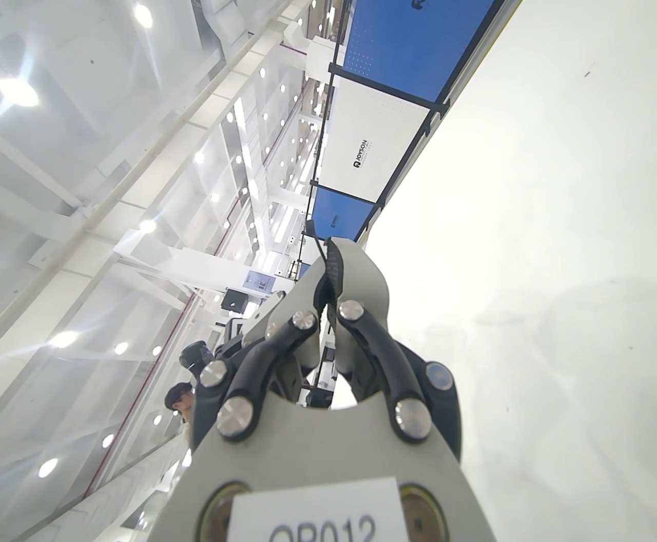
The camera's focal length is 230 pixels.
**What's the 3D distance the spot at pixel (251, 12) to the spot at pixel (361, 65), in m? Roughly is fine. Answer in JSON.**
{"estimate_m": 4.2}

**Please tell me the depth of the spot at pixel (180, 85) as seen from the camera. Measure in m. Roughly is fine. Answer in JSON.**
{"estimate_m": 3.5}

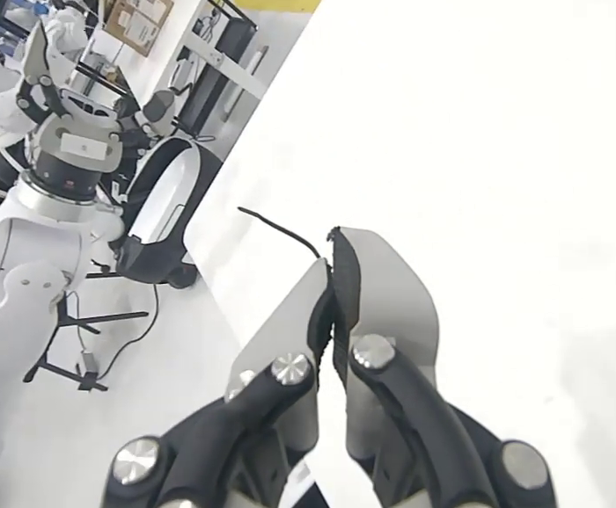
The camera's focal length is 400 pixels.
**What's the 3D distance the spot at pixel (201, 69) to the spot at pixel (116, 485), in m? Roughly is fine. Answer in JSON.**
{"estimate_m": 2.5}

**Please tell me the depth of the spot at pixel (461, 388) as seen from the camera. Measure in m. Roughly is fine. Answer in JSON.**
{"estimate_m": 0.3}

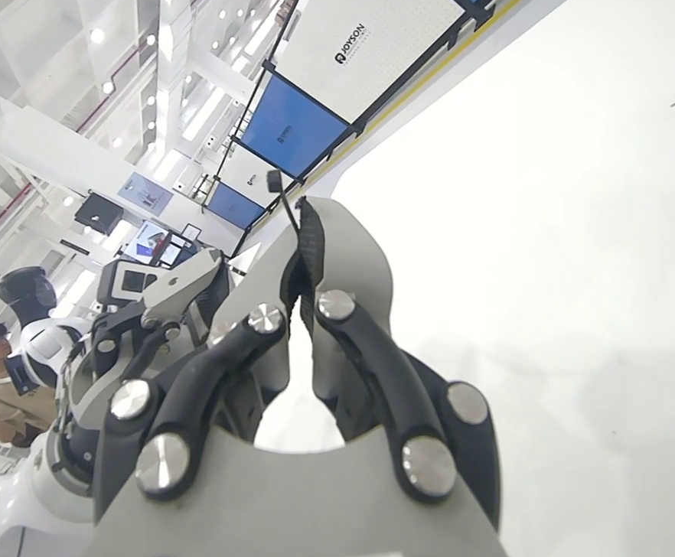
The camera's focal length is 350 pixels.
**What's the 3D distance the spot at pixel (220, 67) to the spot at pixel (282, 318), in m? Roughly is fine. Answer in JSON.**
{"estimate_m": 6.1}

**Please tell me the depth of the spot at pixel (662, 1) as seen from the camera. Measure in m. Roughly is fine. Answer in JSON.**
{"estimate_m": 0.2}

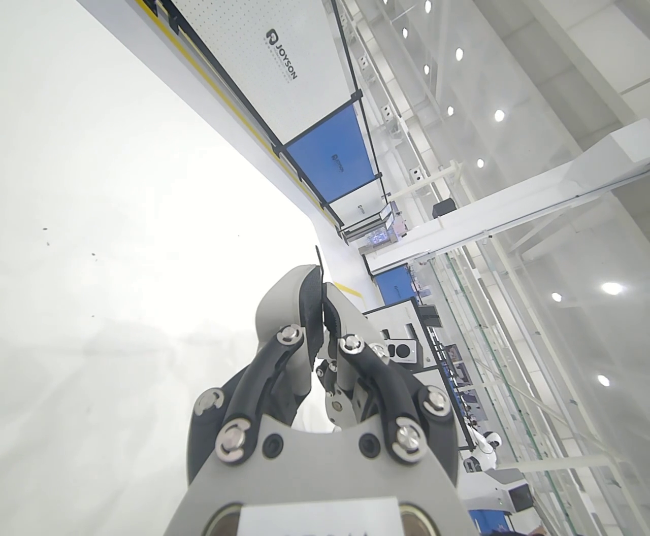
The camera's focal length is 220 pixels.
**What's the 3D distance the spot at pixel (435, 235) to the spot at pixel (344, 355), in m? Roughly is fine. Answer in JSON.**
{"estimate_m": 3.8}

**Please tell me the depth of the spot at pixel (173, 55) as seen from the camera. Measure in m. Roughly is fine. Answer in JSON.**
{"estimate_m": 1.2}

